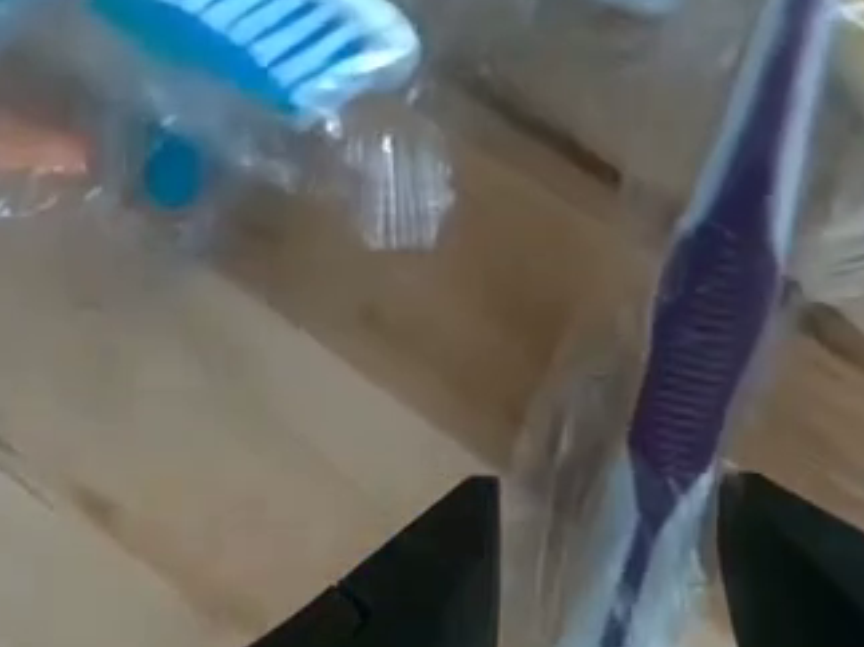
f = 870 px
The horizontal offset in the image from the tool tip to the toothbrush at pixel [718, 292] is 0.8 cm to the right.
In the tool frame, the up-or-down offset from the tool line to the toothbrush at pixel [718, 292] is 3.0 cm up.
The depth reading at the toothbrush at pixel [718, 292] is 9.2 cm.
